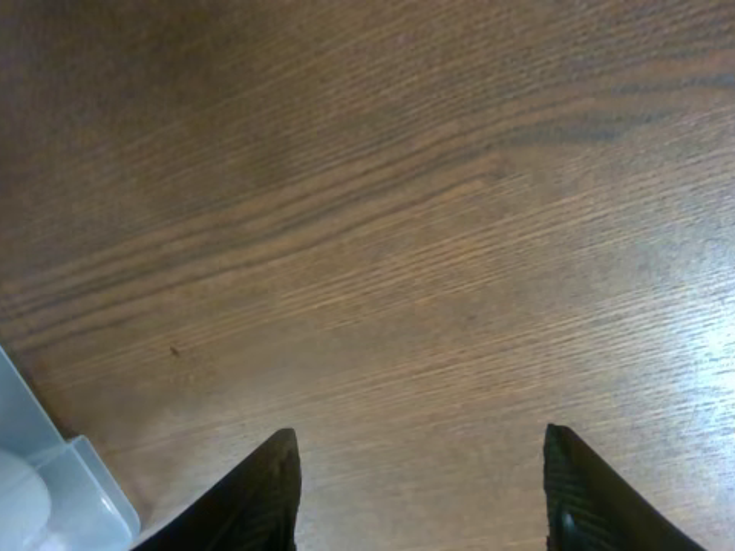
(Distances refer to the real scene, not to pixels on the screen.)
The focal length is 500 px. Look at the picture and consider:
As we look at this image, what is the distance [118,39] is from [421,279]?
0.161 meters

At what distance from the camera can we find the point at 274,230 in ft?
0.733

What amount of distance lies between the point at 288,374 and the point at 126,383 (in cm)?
9.0

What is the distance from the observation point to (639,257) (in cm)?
19.1

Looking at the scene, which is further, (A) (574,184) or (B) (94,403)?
(B) (94,403)

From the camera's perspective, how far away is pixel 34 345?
274 millimetres

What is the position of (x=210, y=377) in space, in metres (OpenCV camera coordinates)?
(-0.077, 0.051, 0.255)

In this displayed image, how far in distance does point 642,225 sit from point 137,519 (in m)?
0.309

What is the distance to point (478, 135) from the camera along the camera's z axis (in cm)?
19.2

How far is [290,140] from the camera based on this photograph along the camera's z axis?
21.0 centimetres

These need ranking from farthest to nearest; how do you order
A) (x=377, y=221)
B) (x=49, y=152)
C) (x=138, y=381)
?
1. (x=138, y=381)
2. (x=49, y=152)
3. (x=377, y=221)

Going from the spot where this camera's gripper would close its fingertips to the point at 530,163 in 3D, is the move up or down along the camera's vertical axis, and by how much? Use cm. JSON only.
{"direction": "up", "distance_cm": 7.9}

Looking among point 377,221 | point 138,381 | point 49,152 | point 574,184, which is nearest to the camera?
point 574,184

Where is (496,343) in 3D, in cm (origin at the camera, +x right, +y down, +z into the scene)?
(5.7, 3.0, 21.5)

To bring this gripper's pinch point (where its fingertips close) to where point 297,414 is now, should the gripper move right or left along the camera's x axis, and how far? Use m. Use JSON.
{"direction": "left", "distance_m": 0.042}

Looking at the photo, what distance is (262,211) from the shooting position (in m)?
0.222

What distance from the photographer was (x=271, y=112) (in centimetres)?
20.8

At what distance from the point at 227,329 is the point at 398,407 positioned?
90mm

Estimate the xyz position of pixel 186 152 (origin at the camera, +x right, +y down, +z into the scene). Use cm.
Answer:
(-7.8, -5.4, 22.2)

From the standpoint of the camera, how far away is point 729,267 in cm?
18.4

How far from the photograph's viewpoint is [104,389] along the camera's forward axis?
273 mm

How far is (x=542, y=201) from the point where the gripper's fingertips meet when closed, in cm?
13.3

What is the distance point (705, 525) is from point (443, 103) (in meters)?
0.227

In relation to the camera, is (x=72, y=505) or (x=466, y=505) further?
(x=72, y=505)

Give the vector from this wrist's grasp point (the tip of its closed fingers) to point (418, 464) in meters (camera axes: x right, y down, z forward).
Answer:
(0.018, 0.059, 0.149)

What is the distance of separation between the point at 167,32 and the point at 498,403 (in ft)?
0.697
